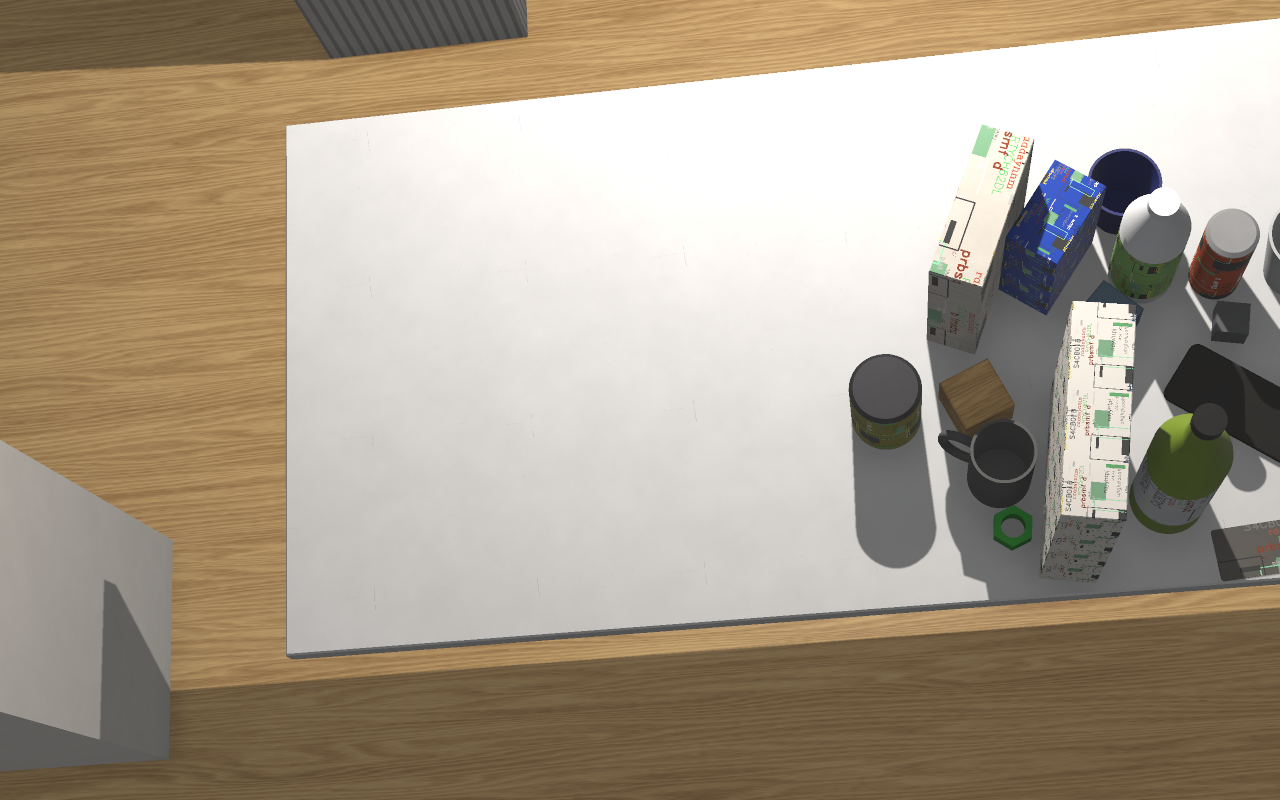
### What depth does the camera see the surface at <995, 390> at, in feet? Answer in JSON.
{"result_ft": 7}

### Which sits further from the lens, the surface at <1187, 603> or the cup at <1123, 183>? Answer in JSON.
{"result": "surface at <1187, 603>"}

### Say which is more distant from the camera: the surface at <821, 17> or the surface at <1139, 282>. Answer in JSON.
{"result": "surface at <821, 17>"}

### Judging from the image, how far is the cup at <1123, 183> from the surface at <821, 17>, in feet? Answer in JSON.
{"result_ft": 4}

### Find the depth of the surface at <1217, 278>. [feet] Answer in JSON.
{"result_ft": 6}

### In terms of distance from the camera, does the box at <1050, 237> exceed the surface at <1266, 600>? Answer in JSON.
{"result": false}

